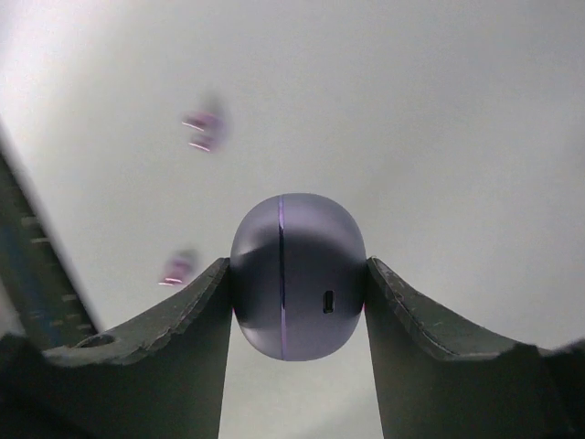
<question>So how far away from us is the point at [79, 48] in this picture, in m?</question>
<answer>0.393 m</answer>
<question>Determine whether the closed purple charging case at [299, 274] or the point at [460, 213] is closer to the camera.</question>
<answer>the closed purple charging case at [299, 274]</answer>
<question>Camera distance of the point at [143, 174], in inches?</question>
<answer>14.5 in</answer>
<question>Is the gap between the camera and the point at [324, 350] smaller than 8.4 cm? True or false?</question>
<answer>false</answer>
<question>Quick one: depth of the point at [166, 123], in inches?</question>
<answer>13.7 in</answer>
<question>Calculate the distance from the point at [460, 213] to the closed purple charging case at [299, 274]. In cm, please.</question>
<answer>15.5 cm</answer>
